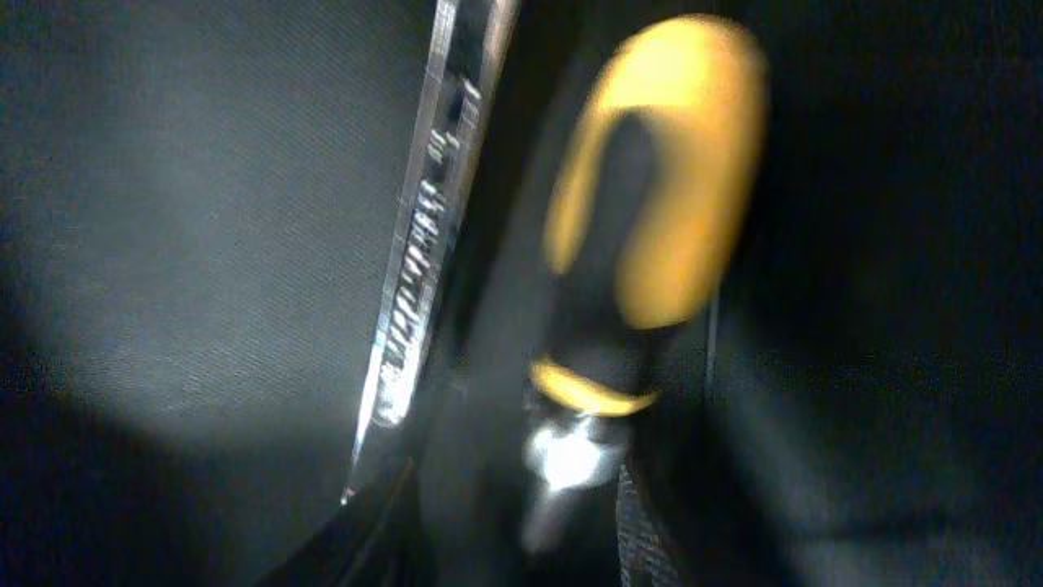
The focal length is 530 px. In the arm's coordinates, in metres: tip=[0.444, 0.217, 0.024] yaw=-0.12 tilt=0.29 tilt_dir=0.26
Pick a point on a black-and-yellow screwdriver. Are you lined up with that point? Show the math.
Black-and-yellow screwdriver: pixel (654, 185)
Going straight down, the gripper lands at: (482, 403)
Error right in the picture ~ 0.023 m
Error up in the picture ~ 0.052 m
Picture right, in the arm's axes = (cos(yaw), sin(yaw)) = (cos(-0.12), sin(-0.12)) = (0.993, -0.120)
Picture up, in the arm's axes = (-sin(yaw), cos(yaw)) = (0.120, 0.993)
Move = error right * picture right + error up * picture up = 0.023 * (0.993, -0.120) + 0.052 * (0.120, 0.993) = (0.029, 0.049) m
Target = tip + move = (0.444, 0.217) + (0.029, 0.049) = (0.473, 0.266) m
Distance to move = sqrt(0.029**2 + 0.049**2) = 0.057 m
Lined up (within 0.02 m)? 0.057 >= 0.02, so no
